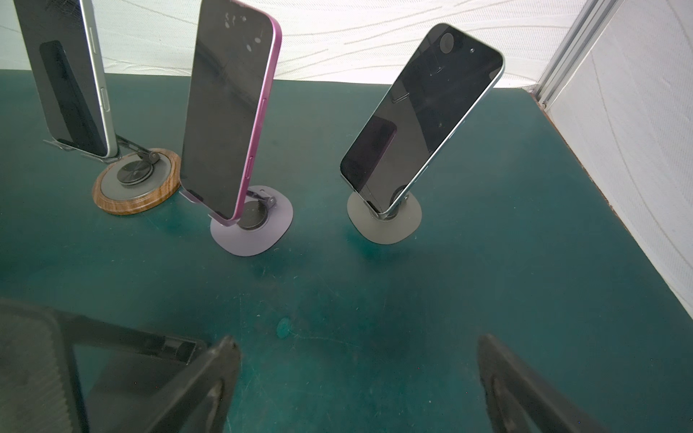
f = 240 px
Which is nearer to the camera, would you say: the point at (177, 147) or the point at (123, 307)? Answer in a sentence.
The closer one is the point at (123, 307).

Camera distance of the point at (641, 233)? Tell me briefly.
Estimated at 320 mm.

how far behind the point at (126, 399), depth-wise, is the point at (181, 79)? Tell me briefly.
By about 248 mm.

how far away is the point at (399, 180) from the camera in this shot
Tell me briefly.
Close to 209 mm.

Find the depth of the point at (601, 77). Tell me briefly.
Depth: 386 mm.

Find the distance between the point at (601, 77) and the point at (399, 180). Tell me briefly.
430 mm or so.

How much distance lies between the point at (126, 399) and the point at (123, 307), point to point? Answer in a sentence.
I'd say 74 mm.

